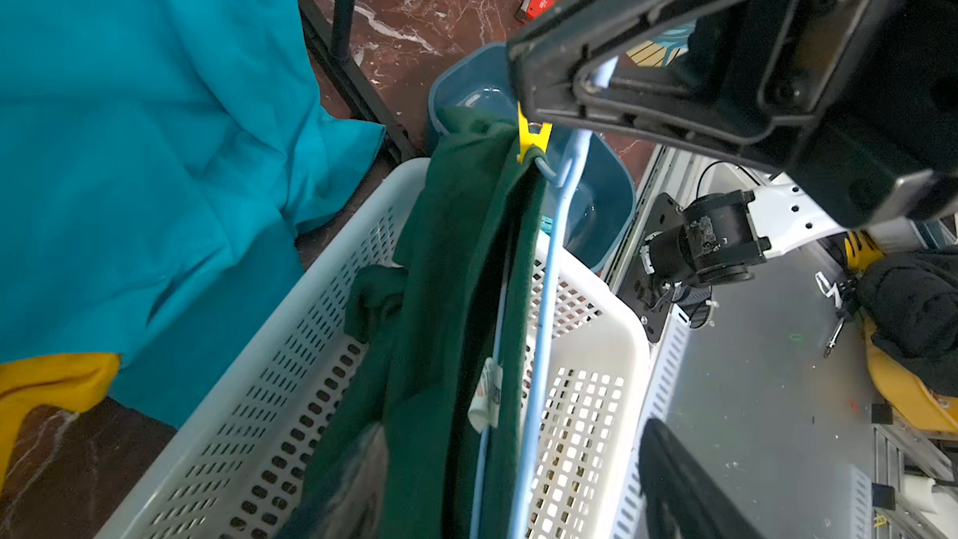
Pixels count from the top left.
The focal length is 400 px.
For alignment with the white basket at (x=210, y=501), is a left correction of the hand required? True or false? True.
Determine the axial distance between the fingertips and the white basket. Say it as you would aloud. Eight centimetres.
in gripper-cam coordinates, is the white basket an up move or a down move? Down.
